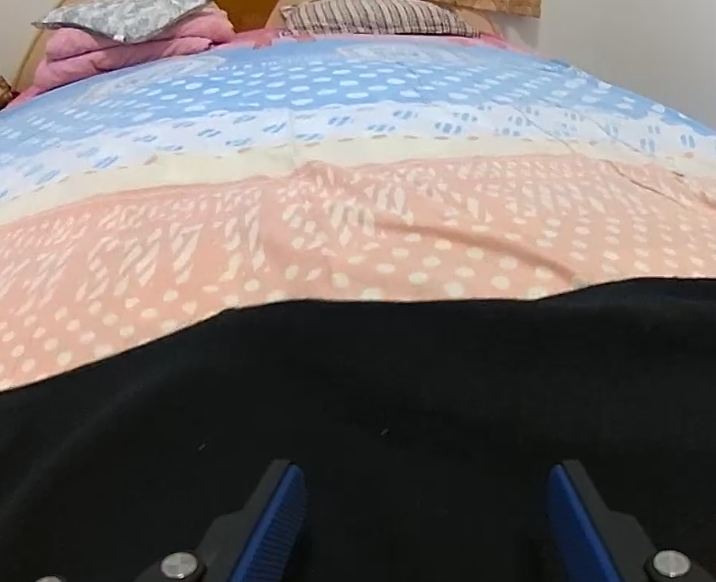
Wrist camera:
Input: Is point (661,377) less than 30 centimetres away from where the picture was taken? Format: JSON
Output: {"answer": true}
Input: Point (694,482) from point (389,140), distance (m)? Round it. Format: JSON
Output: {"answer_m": 0.38}
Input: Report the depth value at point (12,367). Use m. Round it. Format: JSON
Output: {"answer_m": 0.20}
